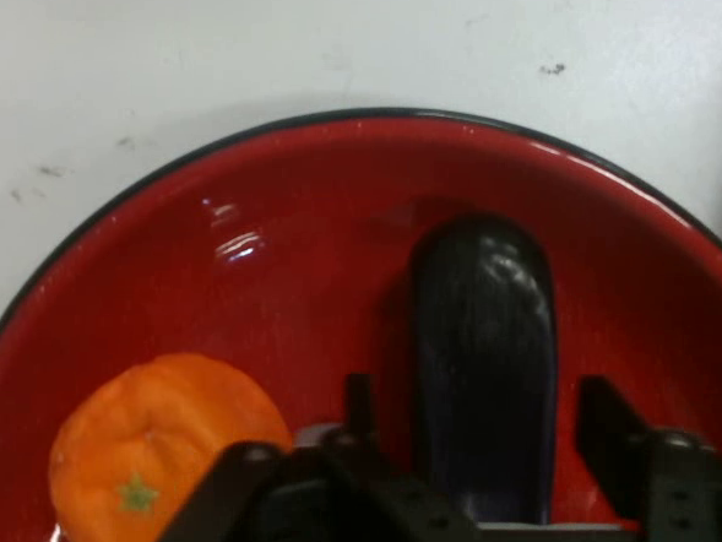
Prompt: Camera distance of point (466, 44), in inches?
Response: 9

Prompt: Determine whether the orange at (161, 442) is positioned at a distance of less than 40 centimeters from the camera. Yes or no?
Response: Yes.

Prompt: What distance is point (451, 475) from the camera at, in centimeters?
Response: 19

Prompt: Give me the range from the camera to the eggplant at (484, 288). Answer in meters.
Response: 0.19

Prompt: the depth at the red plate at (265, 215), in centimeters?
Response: 22

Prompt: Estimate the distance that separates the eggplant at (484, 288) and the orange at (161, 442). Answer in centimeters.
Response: 9

